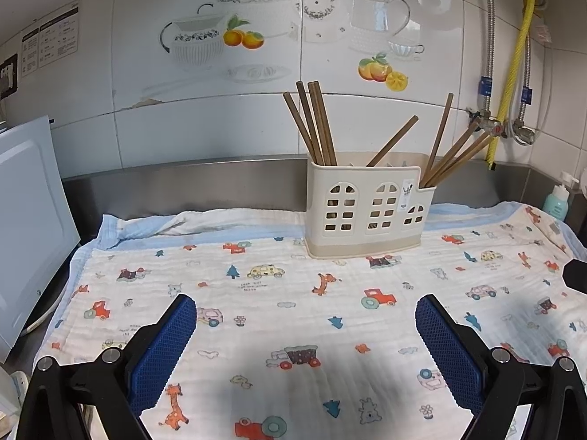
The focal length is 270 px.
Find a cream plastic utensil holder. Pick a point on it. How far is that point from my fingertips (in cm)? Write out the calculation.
Where the fingertips would meet: pixel (304, 290), depth ≈ 13.1 cm
Cream plastic utensil holder: pixel (363, 211), depth ≈ 36.9 cm
Ahead = object depth - fingertip depth = 36.9 - 13.1 = 23.8 cm
Right of the fingertips ≈ 7.9 cm
Down from the fingertips ≈ -4.5 cm
Distance = √(ahead² + right² + down²) = √(23.8² + 7.9² + (-4.5)²) = 25.5 cm
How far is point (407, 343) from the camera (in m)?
0.266
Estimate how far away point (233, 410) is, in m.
0.196
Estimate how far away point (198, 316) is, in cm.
29.2
